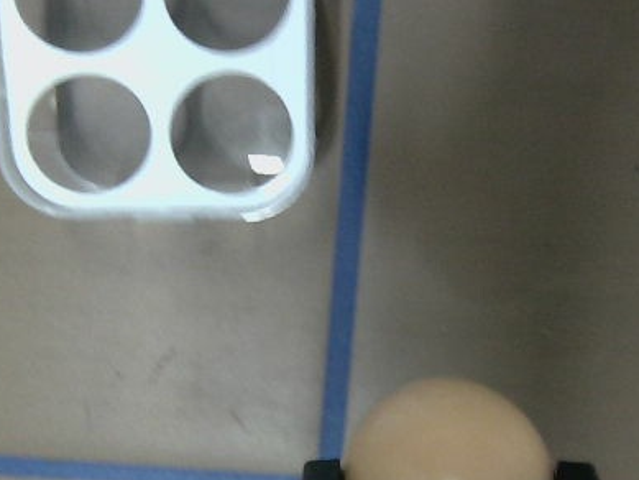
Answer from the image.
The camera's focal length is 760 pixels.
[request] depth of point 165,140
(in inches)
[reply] Roughly 9.9 in.
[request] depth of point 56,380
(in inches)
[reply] Roughly 12.1 in.
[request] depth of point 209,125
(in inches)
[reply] Roughly 10.6 in.
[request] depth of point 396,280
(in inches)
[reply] Roughly 11.2 in.
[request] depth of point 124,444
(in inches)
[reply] Roughly 12.3 in.
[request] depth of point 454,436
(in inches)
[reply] Roughly 5.4 in.
